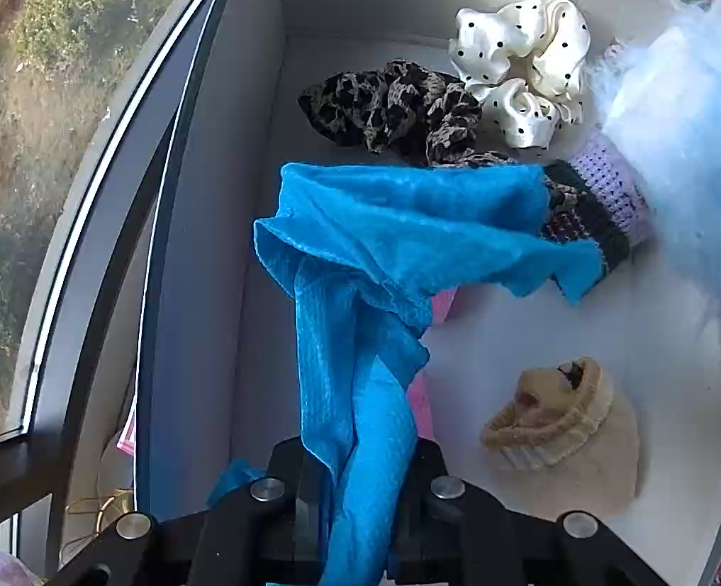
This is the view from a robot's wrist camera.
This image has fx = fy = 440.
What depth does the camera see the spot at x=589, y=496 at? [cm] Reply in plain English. About 15.5 cm.
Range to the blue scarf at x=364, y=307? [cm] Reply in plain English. Approximately 9.7 cm.
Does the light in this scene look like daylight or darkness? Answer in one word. Daylight
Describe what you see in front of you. A bright blue cloth is held in my dark gripper above a pale, box-like container. Inside the container are a dark animal-print fabric item, a white scrunchie with black dots, a tan knitted item with a rolled edge, and a fluffy light-blue item beside a purple and dark knitted piece. A window on the left shows grass and greenery outside.
